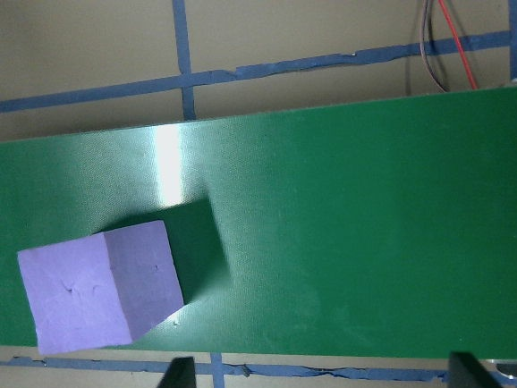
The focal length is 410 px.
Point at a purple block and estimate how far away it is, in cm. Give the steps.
Pixel: (99, 286)
Edge pixels: (90, 236), (115, 345)
Apparent span = √((115 - 90)² + (345 - 236)²) = 112 px
Actual span ≈ 6.0 cm
Distance from the camera = focal length · actual span / apparent span = 410 · 6.0 / 112 = 22.0 cm
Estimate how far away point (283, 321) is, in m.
0.256
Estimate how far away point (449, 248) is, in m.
0.231
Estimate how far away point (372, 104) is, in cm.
22.7
